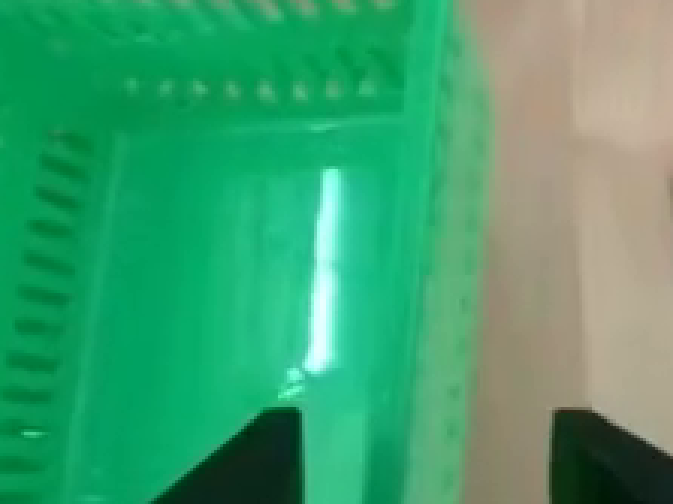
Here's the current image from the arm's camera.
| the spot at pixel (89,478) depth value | 8.6 in |
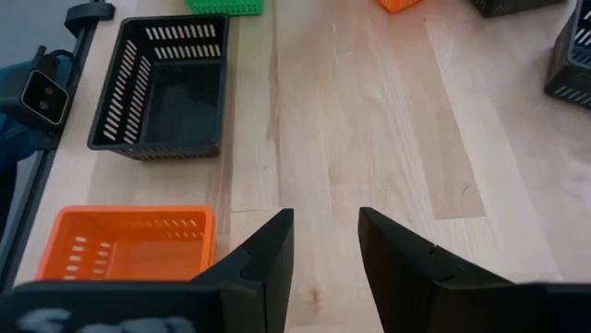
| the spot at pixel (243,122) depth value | 12.4 in |
